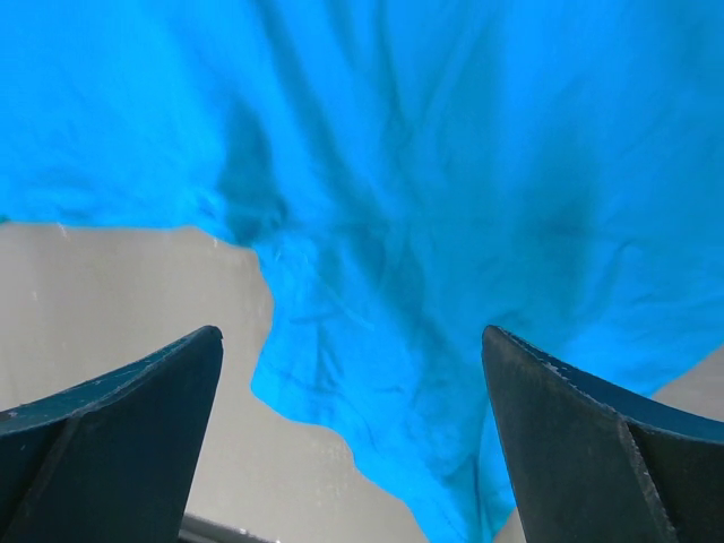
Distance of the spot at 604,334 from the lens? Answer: approx. 17 cm
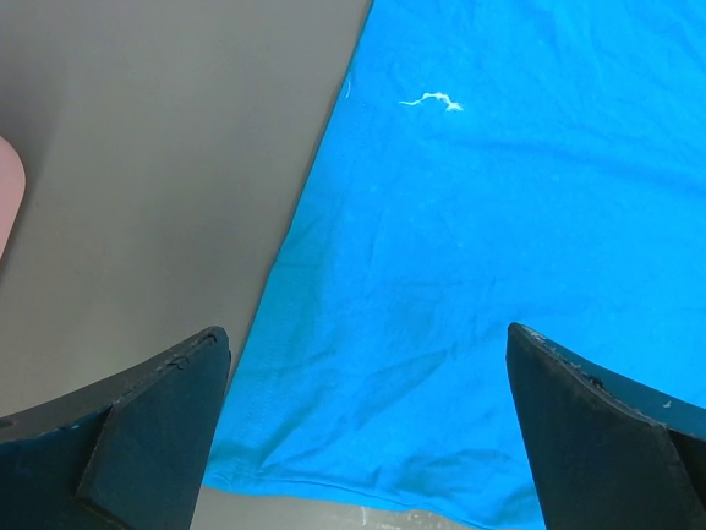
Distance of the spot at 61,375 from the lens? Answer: approx. 21 cm
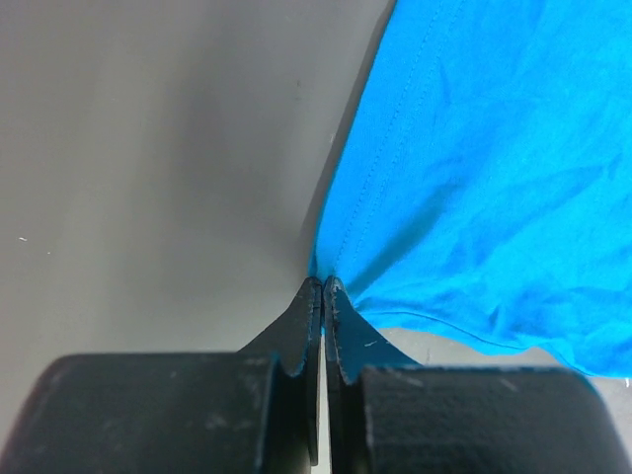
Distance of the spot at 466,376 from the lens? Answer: approx. 3 cm
